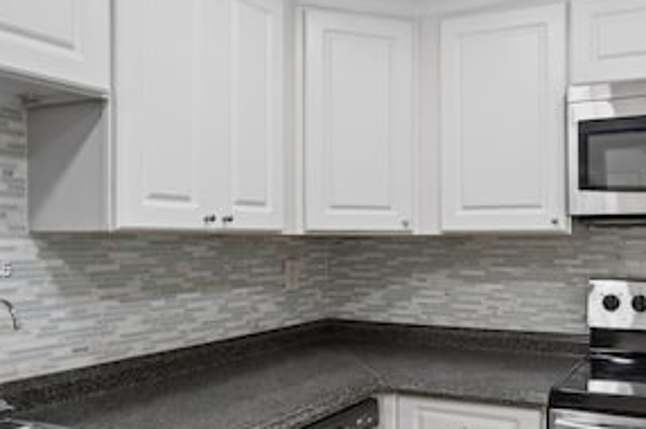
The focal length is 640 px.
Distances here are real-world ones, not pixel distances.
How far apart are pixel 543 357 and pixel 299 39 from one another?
1424mm

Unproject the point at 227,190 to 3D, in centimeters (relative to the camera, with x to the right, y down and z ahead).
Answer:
(-26, -6, 199)

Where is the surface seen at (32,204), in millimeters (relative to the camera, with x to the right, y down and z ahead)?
(-719, -15, 1831)

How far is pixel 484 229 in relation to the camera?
7.06 feet

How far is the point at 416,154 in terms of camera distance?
2330 mm

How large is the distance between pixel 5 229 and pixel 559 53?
167 cm

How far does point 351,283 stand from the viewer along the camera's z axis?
9.27 feet

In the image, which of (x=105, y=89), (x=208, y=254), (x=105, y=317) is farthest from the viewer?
(x=208, y=254)

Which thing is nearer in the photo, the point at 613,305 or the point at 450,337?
the point at 613,305

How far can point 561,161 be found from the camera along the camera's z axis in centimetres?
201

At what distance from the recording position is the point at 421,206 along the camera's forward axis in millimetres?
2308

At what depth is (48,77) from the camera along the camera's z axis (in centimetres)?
157

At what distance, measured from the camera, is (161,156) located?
1.80 m

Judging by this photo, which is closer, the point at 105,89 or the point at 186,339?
the point at 105,89

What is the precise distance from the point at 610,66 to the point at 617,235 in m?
0.60

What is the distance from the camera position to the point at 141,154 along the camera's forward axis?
175 centimetres

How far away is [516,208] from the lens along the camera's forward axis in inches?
82.4

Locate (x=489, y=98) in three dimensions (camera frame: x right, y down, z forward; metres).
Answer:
(0.58, -0.40, 2.18)

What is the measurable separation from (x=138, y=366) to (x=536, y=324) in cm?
138

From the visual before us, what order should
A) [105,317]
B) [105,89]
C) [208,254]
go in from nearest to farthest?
[105,89] < [105,317] < [208,254]

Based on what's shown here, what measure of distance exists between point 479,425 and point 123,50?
1.35 metres

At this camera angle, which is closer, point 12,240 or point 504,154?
point 12,240

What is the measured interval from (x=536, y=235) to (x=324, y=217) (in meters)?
0.76
